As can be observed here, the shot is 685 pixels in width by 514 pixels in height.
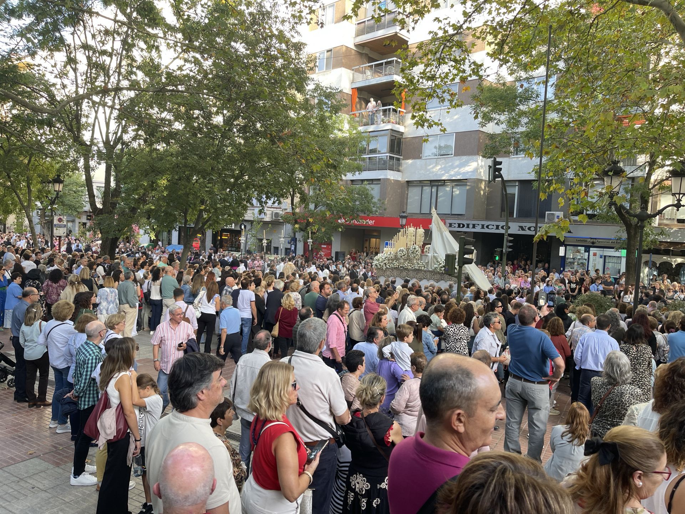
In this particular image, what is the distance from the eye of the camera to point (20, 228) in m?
48.3

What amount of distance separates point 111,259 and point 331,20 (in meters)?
30.3

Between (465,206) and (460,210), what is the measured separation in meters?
0.44

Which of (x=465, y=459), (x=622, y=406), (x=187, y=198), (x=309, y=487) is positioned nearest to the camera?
(x=465, y=459)

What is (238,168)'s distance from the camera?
588 inches

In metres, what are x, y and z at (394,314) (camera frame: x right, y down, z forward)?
(1.08, 1.19, 9.97)

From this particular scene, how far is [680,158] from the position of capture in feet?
32.8

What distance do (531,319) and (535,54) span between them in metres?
11.7

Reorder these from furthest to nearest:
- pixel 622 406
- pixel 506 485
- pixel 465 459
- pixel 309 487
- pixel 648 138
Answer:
pixel 648 138
pixel 622 406
pixel 309 487
pixel 465 459
pixel 506 485

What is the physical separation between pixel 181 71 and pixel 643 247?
20.7 meters

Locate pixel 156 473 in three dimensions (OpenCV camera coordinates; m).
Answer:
(-1.06, 1.24, 2.74)

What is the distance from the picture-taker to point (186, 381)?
112 inches

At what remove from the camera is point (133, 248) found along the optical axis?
36.2 meters

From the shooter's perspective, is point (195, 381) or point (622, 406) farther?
point (622, 406)

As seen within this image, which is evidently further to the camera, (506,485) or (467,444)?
(467,444)

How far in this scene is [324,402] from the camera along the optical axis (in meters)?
3.92

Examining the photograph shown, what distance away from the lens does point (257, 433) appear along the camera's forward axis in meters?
3.26

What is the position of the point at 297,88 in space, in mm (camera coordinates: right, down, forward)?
(-1194, -4451, 12719)

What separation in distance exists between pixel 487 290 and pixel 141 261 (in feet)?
39.4

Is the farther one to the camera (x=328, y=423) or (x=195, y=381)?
(x=328, y=423)

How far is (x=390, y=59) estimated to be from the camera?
32.7 meters

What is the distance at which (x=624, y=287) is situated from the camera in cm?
1633

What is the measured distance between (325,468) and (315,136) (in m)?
10.00
